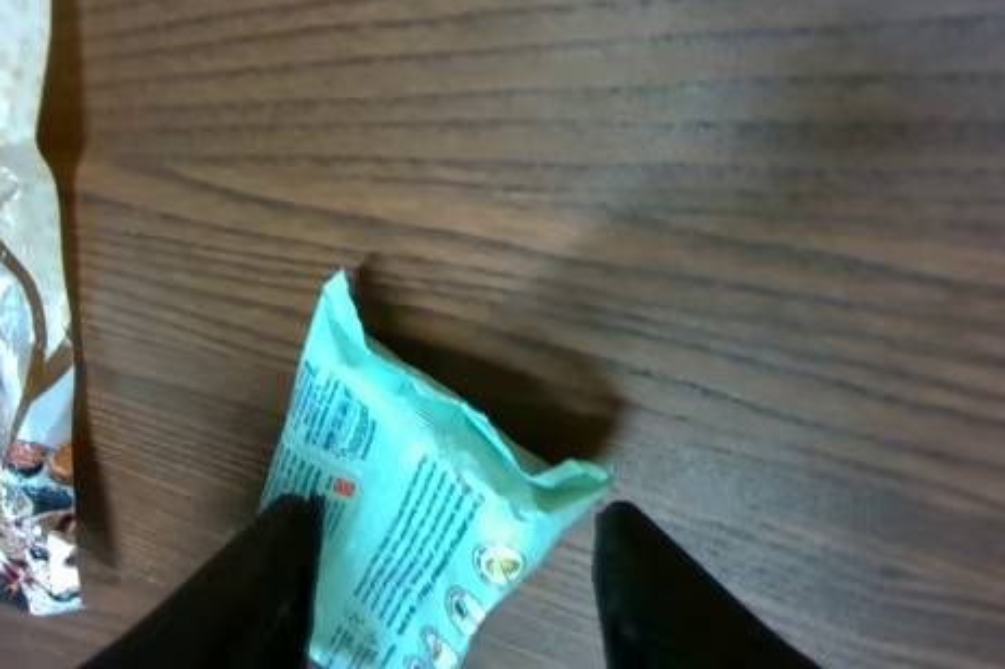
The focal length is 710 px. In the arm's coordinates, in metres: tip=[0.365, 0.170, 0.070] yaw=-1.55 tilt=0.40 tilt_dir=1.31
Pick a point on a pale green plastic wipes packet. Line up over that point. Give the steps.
Pale green plastic wipes packet: at (451, 509)
Where the gripper would land: (588, 331)
Offset right in the image ~ -0.023 m
Offset up in the image ~ -0.038 m
Image right, in the arm's axes = (cos(yaw), sin(yaw)) = (cos(-1.55), sin(-1.55)) = (0.021, -1.000)
Image up, in the arm's axes = (-sin(yaw), cos(yaw)) = (1.000, 0.021)
Move = offset right * image right + offset up * image up = -0.023 * (0.021, -1.000) + (-0.038) * (1.000, 0.021) = (-0.038, 0.022) m
Goal = tip + move = (0.365, 0.170) + (-0.038, 0.022) = (0.327, 0.192) m
Length of the move = sqrt((-0.038)**2 + 0.022**2) = 0.044 m
Lined up to begin with (within 0.02 m)? 0.044 >= 0.02, so no
